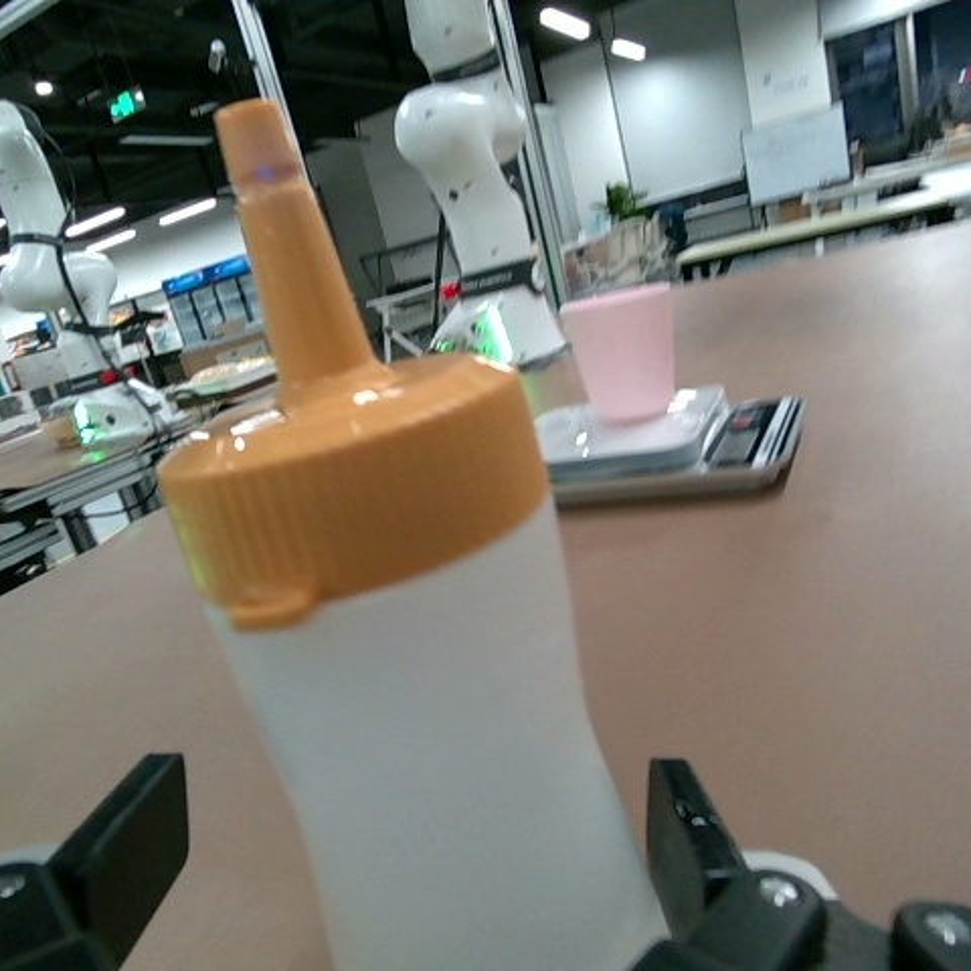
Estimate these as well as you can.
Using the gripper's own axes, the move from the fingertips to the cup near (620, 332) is 4.3 in to the right, 4.7 in up and 14.3 in forward.
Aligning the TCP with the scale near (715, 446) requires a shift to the right.
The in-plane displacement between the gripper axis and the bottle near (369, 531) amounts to 0.2 in to the left and 2.3 in up.
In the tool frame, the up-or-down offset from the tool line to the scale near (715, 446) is 1.9 in up.
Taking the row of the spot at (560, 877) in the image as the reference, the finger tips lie above it.
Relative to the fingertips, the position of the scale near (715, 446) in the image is higher.
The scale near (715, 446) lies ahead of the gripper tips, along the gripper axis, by 13.4 in.
